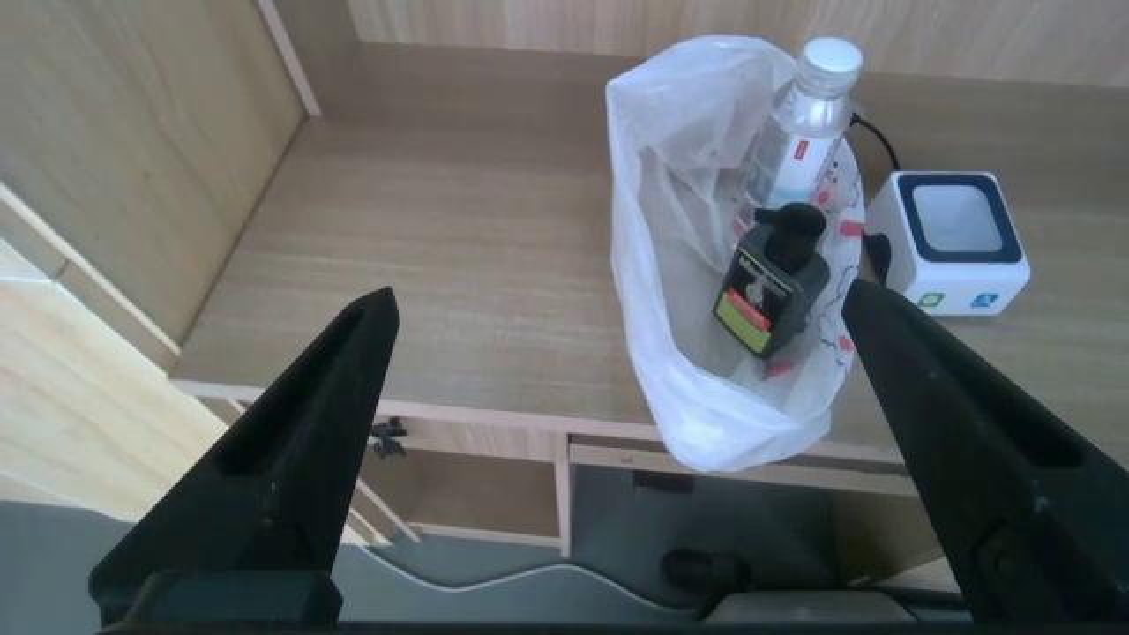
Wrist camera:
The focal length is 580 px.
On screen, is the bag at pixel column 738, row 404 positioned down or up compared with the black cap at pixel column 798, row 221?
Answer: down
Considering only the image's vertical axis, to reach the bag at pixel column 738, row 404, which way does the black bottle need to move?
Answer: down
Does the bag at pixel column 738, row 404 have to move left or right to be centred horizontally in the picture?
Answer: left
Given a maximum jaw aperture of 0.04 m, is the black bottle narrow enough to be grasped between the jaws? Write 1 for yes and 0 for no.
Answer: 0
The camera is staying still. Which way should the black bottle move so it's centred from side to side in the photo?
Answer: left
